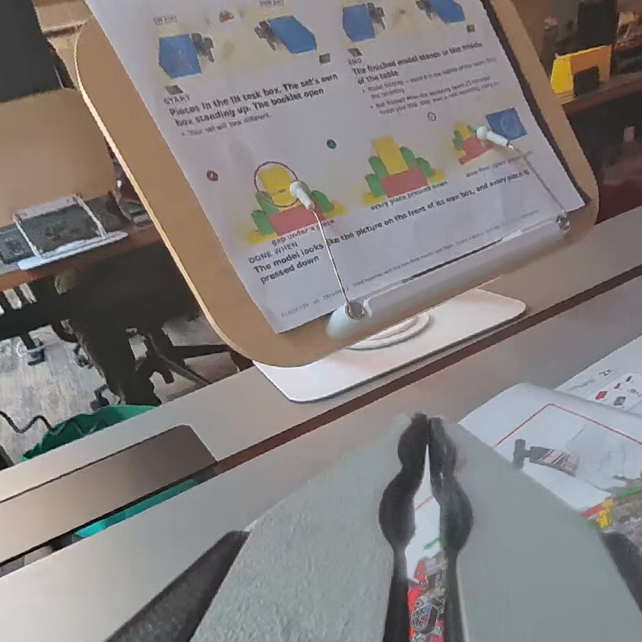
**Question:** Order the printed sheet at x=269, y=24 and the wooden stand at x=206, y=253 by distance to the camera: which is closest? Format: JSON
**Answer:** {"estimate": "wooden stand"}

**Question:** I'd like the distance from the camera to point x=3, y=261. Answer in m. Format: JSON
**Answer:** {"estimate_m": 1.640}

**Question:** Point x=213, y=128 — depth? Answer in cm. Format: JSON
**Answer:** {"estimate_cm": 43.7}

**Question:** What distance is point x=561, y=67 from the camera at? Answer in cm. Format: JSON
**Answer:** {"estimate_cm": 218.6}

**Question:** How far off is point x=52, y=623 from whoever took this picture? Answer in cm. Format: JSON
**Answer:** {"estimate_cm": 31.0}

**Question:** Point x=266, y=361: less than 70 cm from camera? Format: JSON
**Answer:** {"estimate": true}

